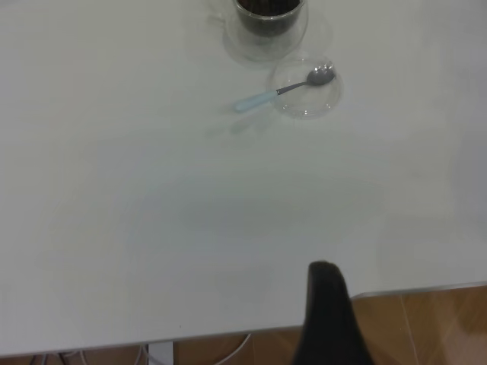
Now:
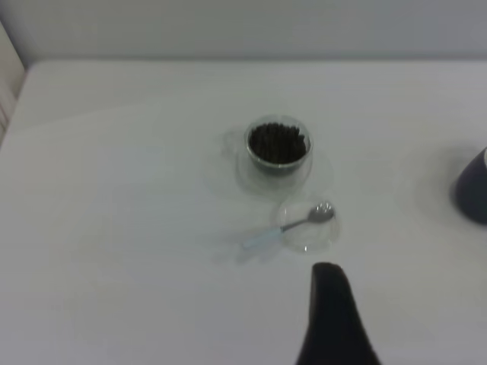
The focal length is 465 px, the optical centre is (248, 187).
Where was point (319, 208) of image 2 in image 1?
[318, 70]
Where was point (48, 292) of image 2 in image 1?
[32, 173]
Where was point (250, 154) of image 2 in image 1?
[238, 8]
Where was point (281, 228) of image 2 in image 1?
[277, 91]
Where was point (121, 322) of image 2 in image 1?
[113, 198]
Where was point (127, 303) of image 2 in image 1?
[117, 179]
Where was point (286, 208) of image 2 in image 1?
[282, 73]
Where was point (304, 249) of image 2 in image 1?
[304, 113]
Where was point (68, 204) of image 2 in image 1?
[43, 84]
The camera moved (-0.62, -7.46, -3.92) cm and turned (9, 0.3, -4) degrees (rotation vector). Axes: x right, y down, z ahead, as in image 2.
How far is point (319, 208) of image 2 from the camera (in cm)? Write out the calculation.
Match in image 1: (318, 70)
Lens distortion: small
Without the rotation = (318, 70) rotated by (-9, -0.3, 4) degrees = (319, 150)
Disparity in y = 150 - 208 = -58 px
Pixels from centre = 150 - 187 = -37 px
Depth = (focal length × move down - pixels from centre × move ahead) / disparity = (465 × (-7.46) - (-37) × (-3.92)) / (-58) = (-3468.9 - 145.04) / (-58) = -3613.94 / (-58) = 62.3 cm
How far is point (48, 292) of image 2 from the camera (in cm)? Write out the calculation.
Match in image 1: (32, 173)
Lens distortion: small
Without the rotation = (32, 173) rotated by (-9, -0.3, 4) degrees = (27, 231)
Disparity in y = 231 - 292 = -61 px
Pixels from centre = 231 - 187 = 44 px
Depth = (focal length × move down - pixels from centre × move ahead) / disparity = (465 × (-7.46) - 44 × (-3.92)) / (-61) = (-3468.9 - (-172.48)) / (-61) = -3296.42 / (-61) = 54.0 cm
